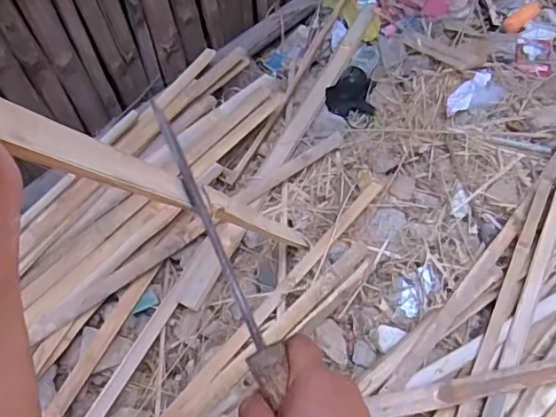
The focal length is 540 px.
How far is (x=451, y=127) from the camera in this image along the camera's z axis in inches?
37.90

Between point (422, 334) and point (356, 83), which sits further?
point (356, 83)

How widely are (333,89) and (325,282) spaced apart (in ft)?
1.30

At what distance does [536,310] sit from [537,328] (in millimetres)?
26

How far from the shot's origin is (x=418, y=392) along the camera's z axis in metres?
0.67

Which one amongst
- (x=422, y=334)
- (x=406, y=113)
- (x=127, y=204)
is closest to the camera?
(x=422, y=334)

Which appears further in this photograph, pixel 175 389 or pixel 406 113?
pixel 406 113

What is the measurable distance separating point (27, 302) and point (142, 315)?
0.15 metres

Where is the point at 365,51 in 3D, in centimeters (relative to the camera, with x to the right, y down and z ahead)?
(17.7, -31.8, 107.5)

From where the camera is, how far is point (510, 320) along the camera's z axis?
72.0cm

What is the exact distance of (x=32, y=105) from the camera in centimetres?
79.6

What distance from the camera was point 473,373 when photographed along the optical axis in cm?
69.1

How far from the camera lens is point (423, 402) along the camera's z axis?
66.6 cm

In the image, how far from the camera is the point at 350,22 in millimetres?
1129

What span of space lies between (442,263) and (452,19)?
59.9 centimetres

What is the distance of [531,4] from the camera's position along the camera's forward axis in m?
1.15

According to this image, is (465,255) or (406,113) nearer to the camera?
(465,255)

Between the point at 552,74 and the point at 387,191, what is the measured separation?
0.46 m

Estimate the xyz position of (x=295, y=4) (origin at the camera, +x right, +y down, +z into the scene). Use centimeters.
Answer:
(3.8, -43.3, 113.5)

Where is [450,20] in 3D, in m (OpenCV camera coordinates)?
(0.367, -0.400, 1.130)

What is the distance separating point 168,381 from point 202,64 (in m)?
0.53

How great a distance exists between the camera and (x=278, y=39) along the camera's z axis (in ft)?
3.60

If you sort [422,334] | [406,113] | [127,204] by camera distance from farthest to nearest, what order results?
[406,113] > [127,204] > [422,334]
